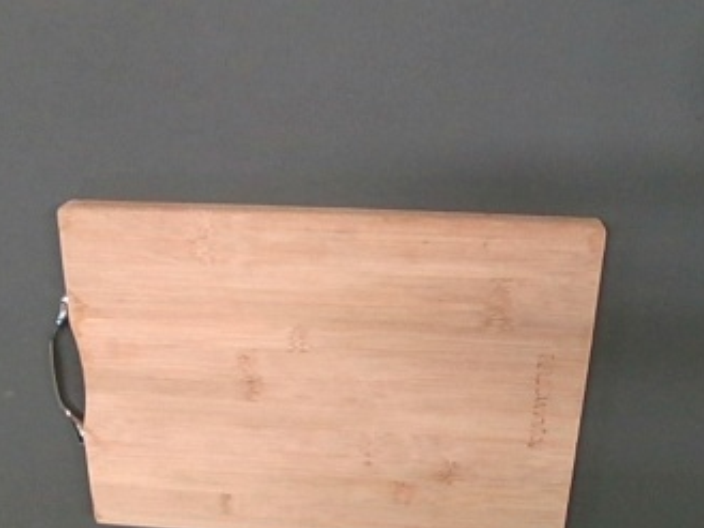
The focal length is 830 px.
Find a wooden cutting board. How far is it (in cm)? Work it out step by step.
Position in the image: (349, 377)
Edge pixels: (85, 367), (583, 386)
Apparent span = √((583 − 85)² + (386 − 367)²) = 498 px
Real span ≈ 32.3 cm
Depth = focal length × real span ÷ apparent span = 830 × 32.3 ÷ 498 = 53.8 cm
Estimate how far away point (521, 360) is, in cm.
51.7
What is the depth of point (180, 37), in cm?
47.7
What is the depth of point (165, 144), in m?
0.501
